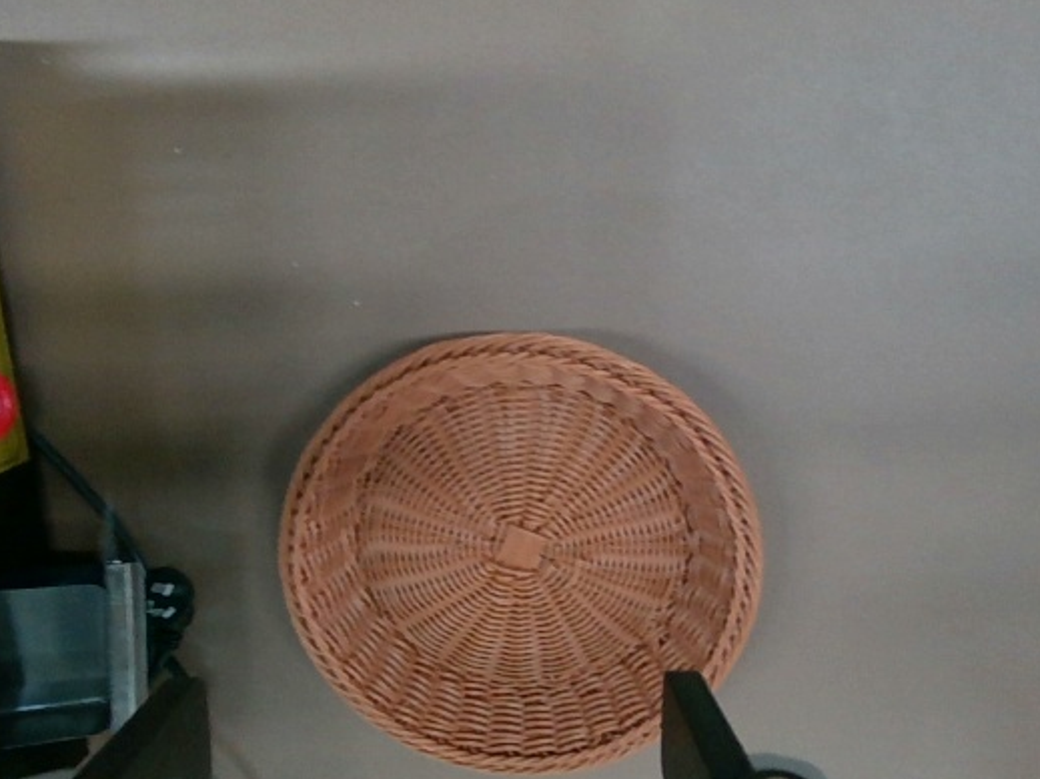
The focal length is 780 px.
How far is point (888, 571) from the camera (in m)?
0.522
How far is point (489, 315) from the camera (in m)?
0.483
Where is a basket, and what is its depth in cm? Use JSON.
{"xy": [524, 537], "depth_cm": 50.5}
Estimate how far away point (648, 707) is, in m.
0.502
